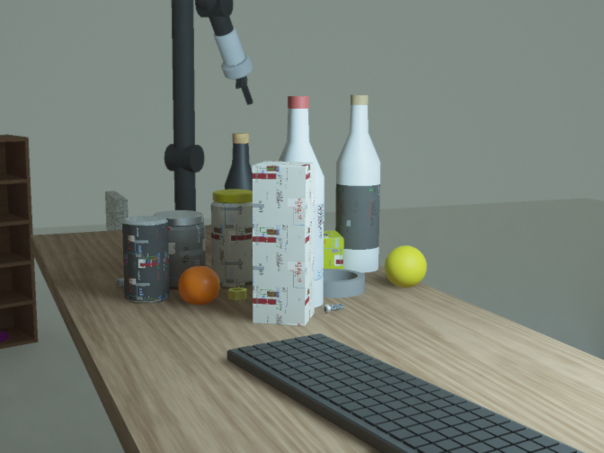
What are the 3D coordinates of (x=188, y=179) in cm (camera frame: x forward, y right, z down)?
(182.1, -24.3, -10.1)

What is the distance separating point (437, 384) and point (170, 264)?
547 mm

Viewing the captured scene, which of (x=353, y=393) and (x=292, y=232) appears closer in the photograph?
(x=353, y=393)

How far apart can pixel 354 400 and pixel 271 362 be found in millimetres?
139

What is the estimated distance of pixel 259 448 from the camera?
75.0 cm

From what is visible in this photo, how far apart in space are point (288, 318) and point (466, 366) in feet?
0.867

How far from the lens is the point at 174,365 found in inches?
38.21

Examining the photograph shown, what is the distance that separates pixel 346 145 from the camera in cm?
144.9

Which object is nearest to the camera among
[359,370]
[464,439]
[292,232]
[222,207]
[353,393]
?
[464,439]

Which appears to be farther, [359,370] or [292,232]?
[292,232]

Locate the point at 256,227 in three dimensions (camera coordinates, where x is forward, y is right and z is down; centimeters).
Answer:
(112.2, -6.0, 0.2)

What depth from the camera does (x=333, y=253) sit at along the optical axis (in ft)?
4.573

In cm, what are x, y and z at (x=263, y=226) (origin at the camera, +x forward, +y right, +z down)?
(111.9, -5.0, 0.1)

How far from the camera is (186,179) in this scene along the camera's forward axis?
5.971 ft

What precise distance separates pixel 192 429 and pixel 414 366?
0.294m

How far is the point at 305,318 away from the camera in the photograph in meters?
1.130

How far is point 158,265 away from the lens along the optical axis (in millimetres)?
1237

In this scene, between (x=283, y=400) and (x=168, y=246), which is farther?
(x=168, y=246)

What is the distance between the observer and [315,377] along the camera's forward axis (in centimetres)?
88.4

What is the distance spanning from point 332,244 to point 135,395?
0.578 meters

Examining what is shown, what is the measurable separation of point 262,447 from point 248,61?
4.522 ft

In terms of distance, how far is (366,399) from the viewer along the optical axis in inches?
32.29

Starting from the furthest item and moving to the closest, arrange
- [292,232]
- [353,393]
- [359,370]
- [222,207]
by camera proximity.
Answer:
1. [222,207]
2. [292,232]
3. [359,370]
4. [353,393]
